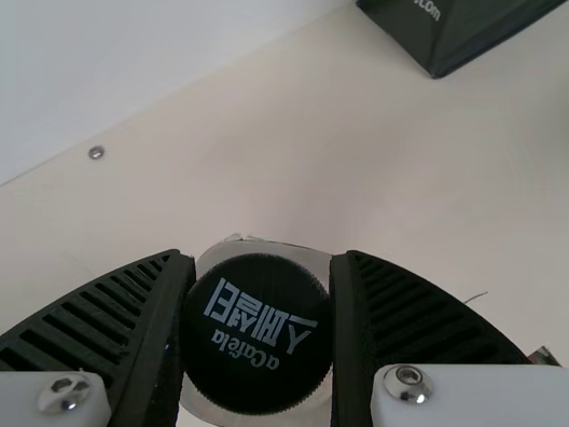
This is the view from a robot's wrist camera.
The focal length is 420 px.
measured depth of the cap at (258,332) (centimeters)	10.0
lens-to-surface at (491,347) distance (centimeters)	8.2
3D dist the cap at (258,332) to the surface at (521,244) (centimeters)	32.0
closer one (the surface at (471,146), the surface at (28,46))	surface at (28,46)
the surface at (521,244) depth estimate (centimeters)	34.6
